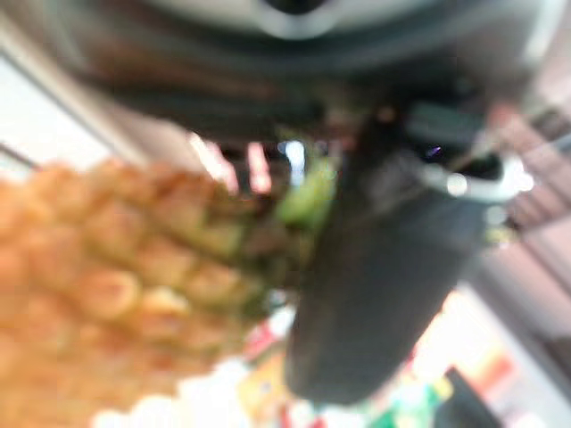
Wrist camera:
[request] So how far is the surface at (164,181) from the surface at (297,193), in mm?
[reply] 42 mm.
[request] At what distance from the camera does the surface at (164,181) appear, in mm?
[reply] 84 mm.
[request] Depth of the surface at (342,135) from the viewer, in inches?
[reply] 2.3 in.
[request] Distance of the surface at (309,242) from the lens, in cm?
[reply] 8.8 cm.
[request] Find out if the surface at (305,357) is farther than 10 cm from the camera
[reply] No.
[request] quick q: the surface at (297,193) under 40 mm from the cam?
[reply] No.
